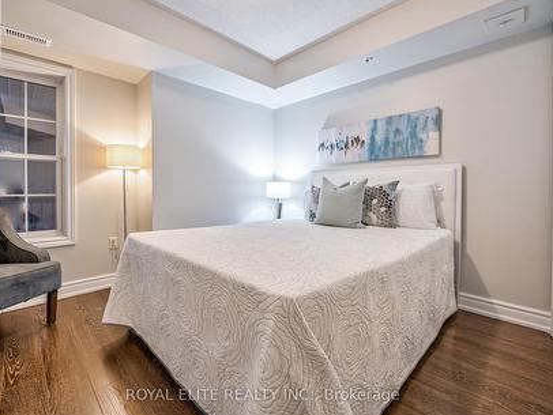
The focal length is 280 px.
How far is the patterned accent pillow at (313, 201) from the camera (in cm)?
289.8
